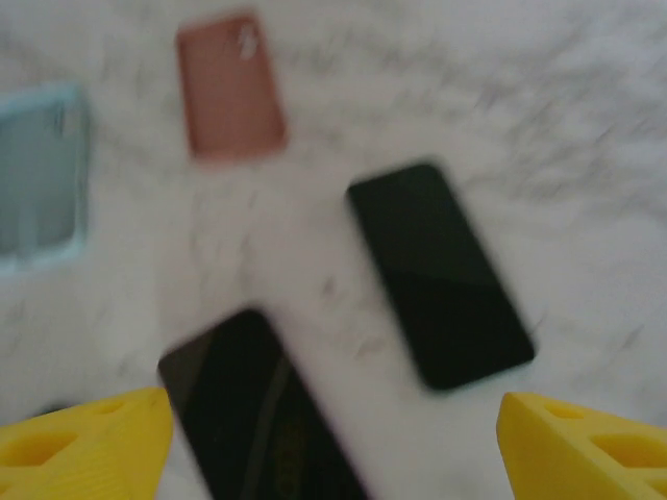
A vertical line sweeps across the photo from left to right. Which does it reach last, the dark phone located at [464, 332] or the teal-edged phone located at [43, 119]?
The dark phone
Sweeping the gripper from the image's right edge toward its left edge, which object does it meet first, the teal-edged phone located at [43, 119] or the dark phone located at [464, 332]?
The dark phone
